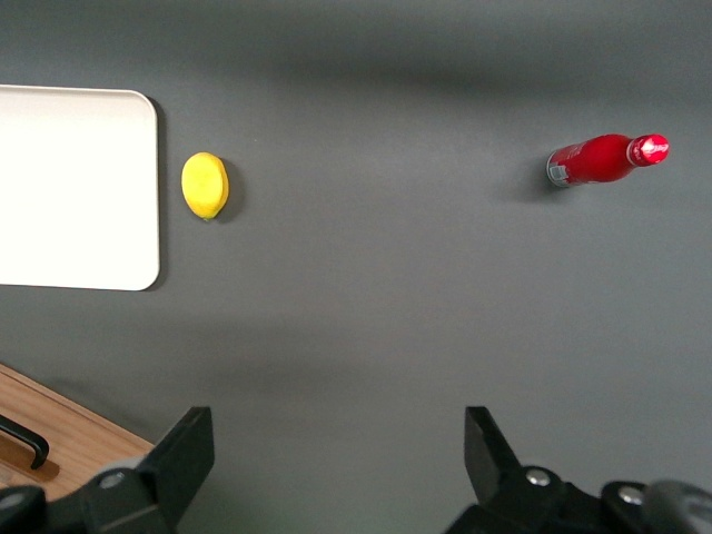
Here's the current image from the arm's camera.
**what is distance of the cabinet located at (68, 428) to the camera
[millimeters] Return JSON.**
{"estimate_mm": 580}

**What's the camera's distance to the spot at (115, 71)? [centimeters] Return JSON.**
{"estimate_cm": 56.8}

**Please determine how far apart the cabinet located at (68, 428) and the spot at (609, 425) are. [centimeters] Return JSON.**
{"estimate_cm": 76.9}

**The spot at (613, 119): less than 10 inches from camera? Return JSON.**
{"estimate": false}

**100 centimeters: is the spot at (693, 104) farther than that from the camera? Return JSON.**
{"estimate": false}

